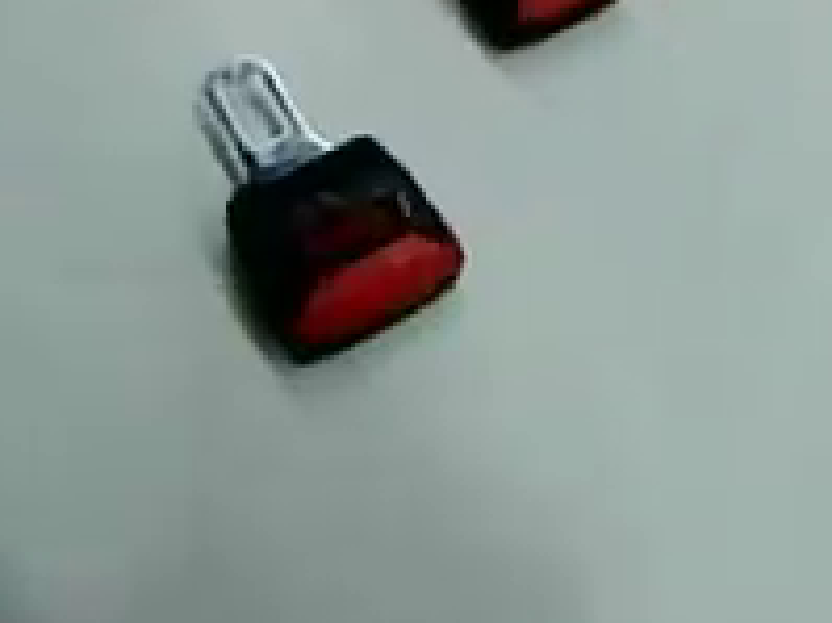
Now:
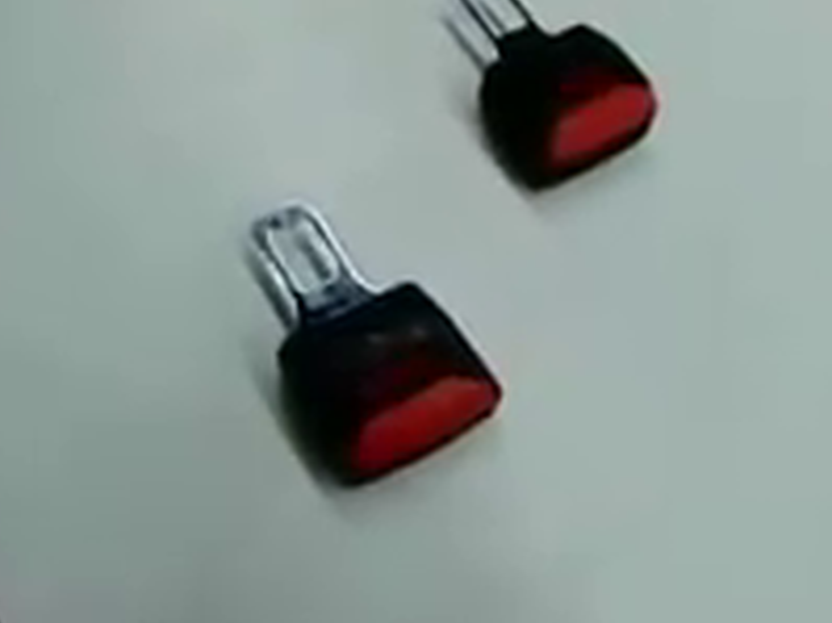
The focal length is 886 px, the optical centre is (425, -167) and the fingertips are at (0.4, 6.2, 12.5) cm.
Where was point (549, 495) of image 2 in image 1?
[516, 373]
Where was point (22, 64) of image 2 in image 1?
out of view
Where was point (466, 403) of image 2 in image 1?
[425, 267]
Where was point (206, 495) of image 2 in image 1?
[156, 364]
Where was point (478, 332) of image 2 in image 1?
[439, 190]
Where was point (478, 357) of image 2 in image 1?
[439, 216]
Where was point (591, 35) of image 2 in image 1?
out of view
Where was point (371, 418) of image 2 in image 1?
[323, 283]
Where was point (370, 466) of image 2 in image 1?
[323, 338]
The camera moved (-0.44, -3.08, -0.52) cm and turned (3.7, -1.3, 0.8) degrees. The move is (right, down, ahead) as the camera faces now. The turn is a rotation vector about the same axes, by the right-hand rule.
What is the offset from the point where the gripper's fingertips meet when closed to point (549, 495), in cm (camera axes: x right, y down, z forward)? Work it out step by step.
In image 1: (516, 373)
Lens distortion: too large to triangulate
Depth by eye ≈ 19.7 cm
Right of the camera ≈ 3.5 cm
Down from the camera ≈ 18.7 cm
Offset = (right, down, depth) − fingertips = (3.5, 18.7, 19.7) − (0.4, 6.2, 12.5) = (3.1, 12.5, 7.2) cm
Would closing now pinch that exact spot? no
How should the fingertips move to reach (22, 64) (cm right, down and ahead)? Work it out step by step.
In image 1: out of view, so can't triangulate
Depth by eye ≈ 29.5 cm
Right of the camera ≈ -14.8 cm
Down from the camera ≈ 8.5 cm
Offset = (right, down, depth) − fingertips = (-14.8, 8.5, 29.5) − (0.4, 6.2, 12.5) = (-15.2, 2.3, 17.0) cm
Would closing now pinch that exact spot? no
